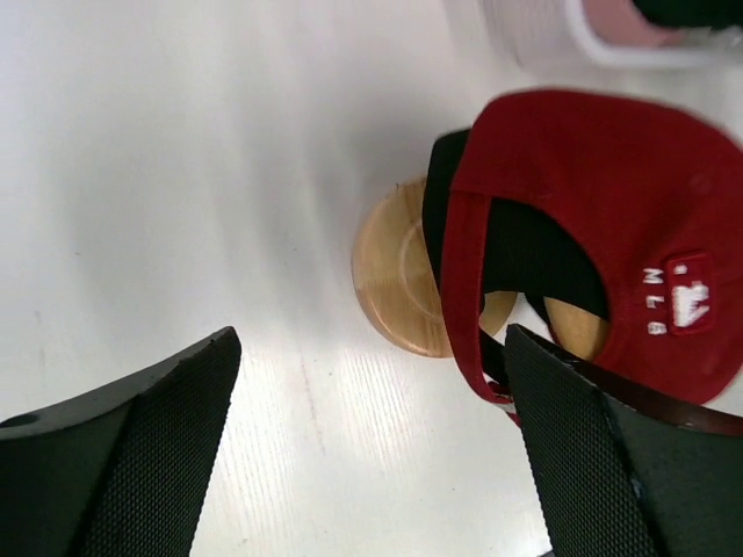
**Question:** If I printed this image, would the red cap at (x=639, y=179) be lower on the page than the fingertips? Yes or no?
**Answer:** No

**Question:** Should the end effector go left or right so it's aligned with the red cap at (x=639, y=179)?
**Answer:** right

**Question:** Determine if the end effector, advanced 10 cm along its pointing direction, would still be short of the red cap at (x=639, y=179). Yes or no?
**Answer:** No

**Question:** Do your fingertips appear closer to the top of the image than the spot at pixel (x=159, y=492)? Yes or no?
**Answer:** Yes

